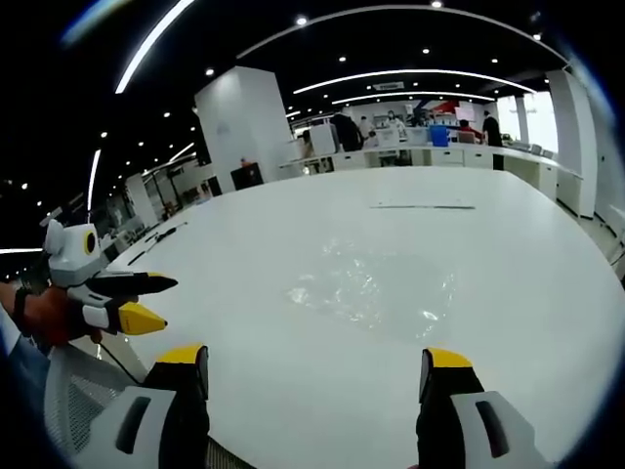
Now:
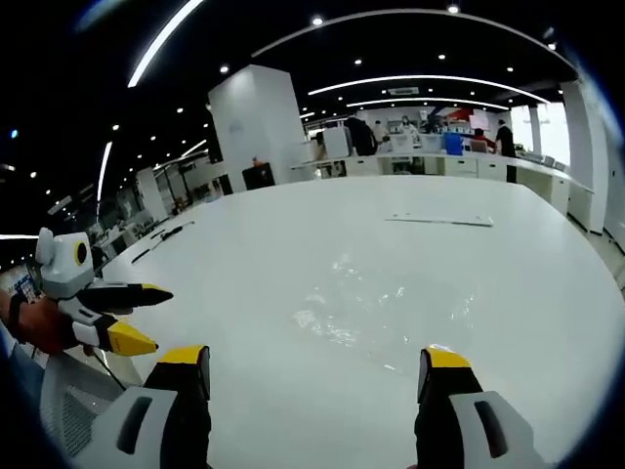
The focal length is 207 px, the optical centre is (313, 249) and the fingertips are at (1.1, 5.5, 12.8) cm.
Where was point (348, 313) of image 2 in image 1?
[338, 289]
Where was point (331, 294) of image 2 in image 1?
[321, 274]
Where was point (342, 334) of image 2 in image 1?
[334, 308]
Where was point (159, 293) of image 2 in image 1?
[164, 280]
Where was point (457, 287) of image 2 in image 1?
[441, 264]
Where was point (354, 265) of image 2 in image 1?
[342, 248]
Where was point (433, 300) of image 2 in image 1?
[417, 276]
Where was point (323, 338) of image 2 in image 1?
[317, 313]
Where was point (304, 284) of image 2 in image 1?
[296, 267]
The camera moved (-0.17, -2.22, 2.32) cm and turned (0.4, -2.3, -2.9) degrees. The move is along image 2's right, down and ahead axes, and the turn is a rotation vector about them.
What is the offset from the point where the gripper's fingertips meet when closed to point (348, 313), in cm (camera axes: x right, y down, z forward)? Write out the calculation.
Same point in image 1: (338, 289)
Lens distortion: small
Corrected for the turn = (338, 289) rotated by (-0.4, 2.3, 2.9) degrees = (344, 292)
Disparity in y = 292 − 313 = -21 px
Pixels from centre = 292 − 249 = 43 px
Depth = (focal length × move down − pixels from centre × move ahead) ÷ disparity = (207 × (-2.22) − 43 × 2.32) ÷ (-21) = (-459.54 − 99.76) ÷ (-21) = -559.3 ÷ (-21) = 26.6 cm
Right of the camera ≈ 4.7 cm
Down from the camera ≈ 8.6 cm
From the fingertips = (right, down, depth) − fingertips = (4.7, 8.6, 26.6) − (1.1, 5.5, 12.8) = (3.6, 3.1, 13.8) cm
Is that point where the fingertips would close? no
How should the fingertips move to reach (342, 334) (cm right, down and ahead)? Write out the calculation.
Same point in image 1: (334, 308)
Lens distortion: too large to triangulate
Estimated depth ≈ 23.9 cm
Right of the camera ≈ 3.6 cm
Down from the camera ≈ 10.6 cm
From the fingertips = (right, down, depth) − fingertips = (3.6, 10.6, 23.9) − (1.1, 5.5, 12.8) = (2.5, 5.1, 11.1) cm
Is that point where the fingertips would close? no
